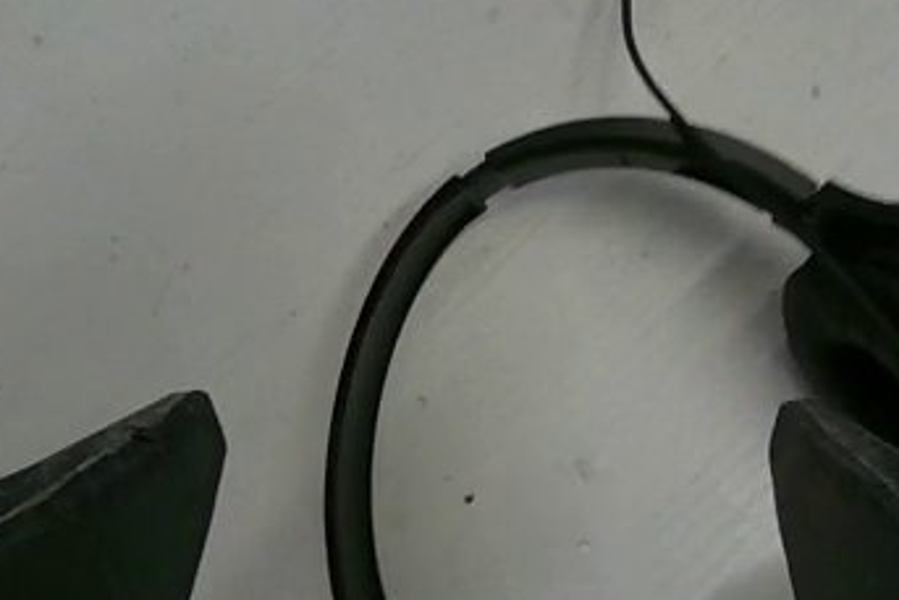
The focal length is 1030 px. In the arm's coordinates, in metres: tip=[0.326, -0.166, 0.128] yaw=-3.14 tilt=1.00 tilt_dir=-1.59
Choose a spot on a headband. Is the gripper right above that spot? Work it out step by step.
Headband: at (349, 467)
Where the gripper would land: (497, 421)
Gap right in the image ≈ -0.036 m
Gap up in the image ≈ -0.012 m
Image right, in the arm's axes = (cos(yaw), sin(yaw)) = (cos(-3.14), sin(-3.14)) = (-1.000, -0.002)
Image up, in the arm's axes = (-sin(yaw), cos(yaw)) = (0.002, -1.000)
Move = gap right × image right + gap up × image up = -0.036 × (-1.000, -0.002) + (-0.012) × (0.002, -1.000) = (0.036, 0.012) m
Target = tip + move = (0.326, -0.166) + (0.036, 0.012) = (0.362, -0.154) m
Distance to move = √(0.036² + 0.012²) = 0.038 m
Lined up (within 0.02 m)? 0.038 ≥ 0.02, so no
